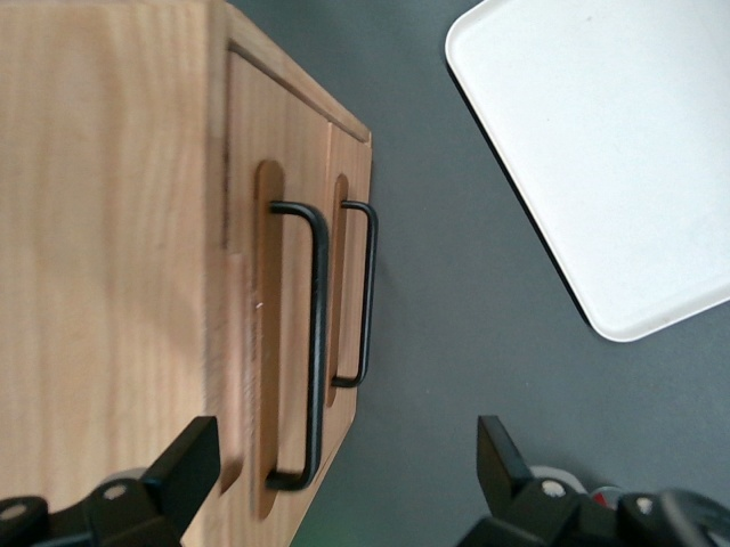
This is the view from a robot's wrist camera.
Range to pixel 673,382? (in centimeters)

46.5 centimeters

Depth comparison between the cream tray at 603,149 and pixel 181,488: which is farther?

The cream tray at 603,149

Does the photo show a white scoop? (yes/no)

No

